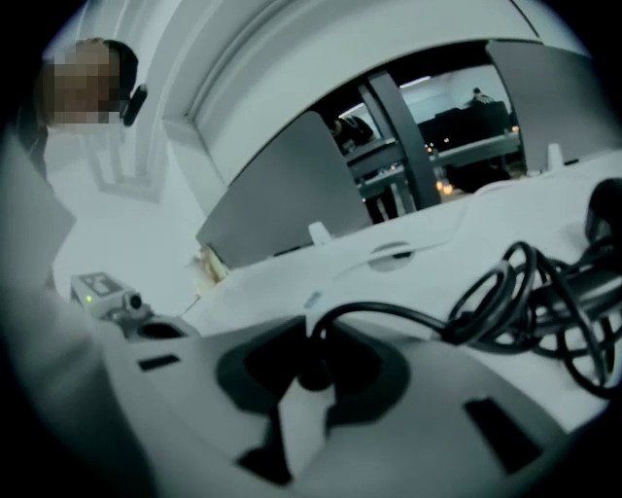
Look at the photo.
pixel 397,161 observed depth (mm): 464
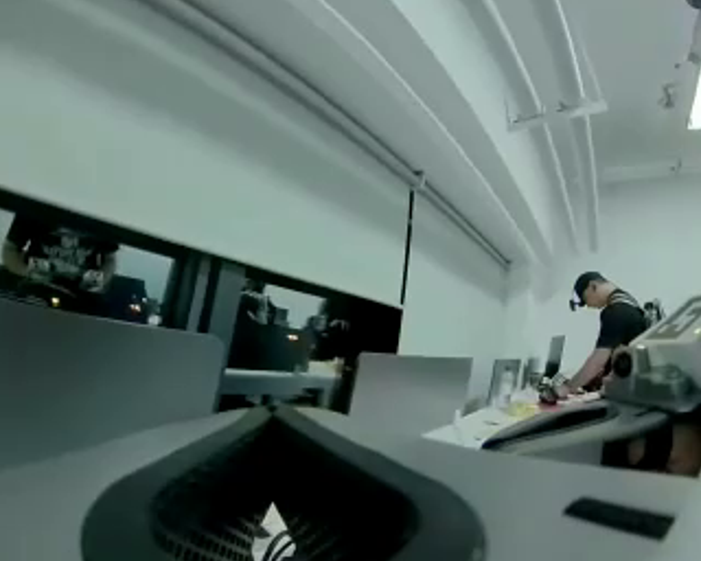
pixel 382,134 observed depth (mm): 1234
